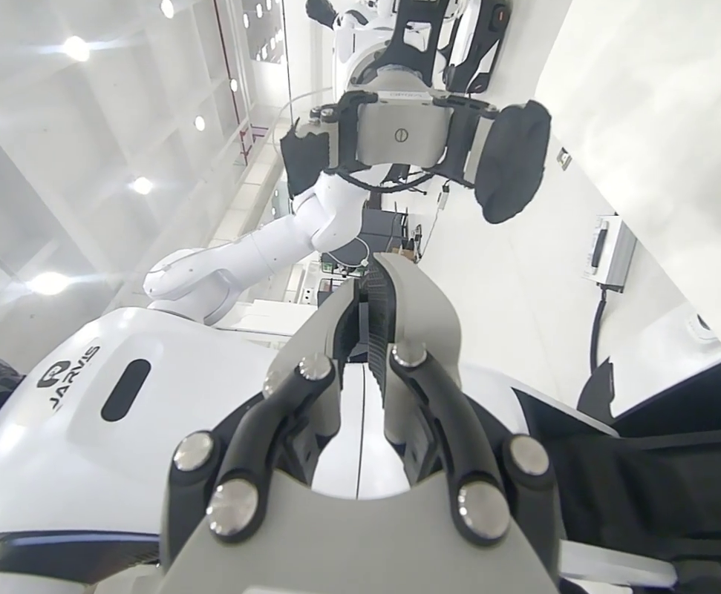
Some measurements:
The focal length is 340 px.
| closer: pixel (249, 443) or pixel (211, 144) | pixel (249, 443) |
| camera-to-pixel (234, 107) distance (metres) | 6.72 |
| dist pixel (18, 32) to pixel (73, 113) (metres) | 0.83 |
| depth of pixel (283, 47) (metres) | 6.30 |
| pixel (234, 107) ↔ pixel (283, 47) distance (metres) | 1.56 |
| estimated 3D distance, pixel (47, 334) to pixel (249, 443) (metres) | 5.92 |
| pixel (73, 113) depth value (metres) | 3.93 |
